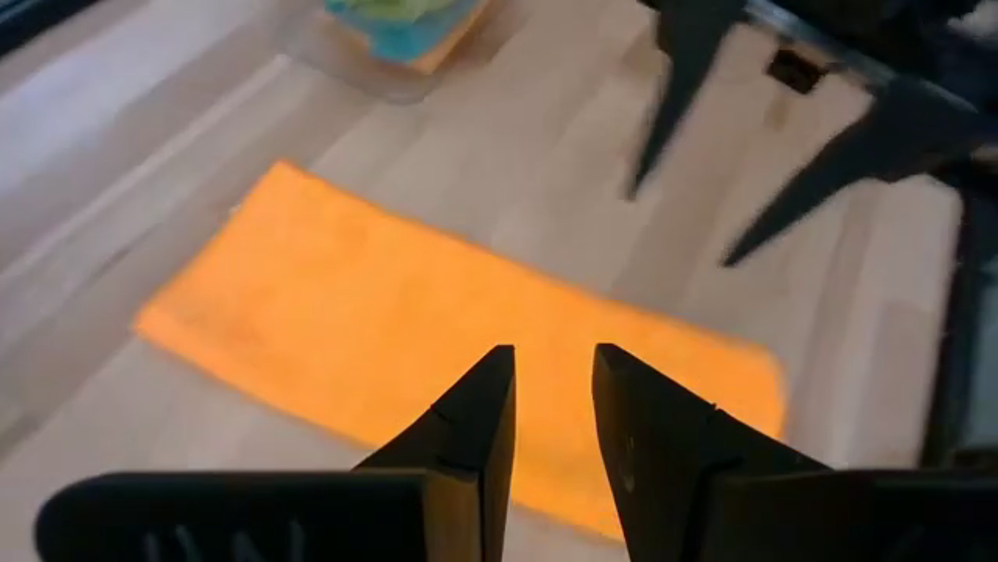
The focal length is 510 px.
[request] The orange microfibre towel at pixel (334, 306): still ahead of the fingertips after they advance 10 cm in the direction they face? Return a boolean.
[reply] true
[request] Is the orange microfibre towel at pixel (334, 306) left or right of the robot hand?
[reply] Left, no doubt.
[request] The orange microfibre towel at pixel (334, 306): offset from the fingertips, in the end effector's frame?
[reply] It's 12.1 cm left, 6.9 cm down and 20.6 cm forward.
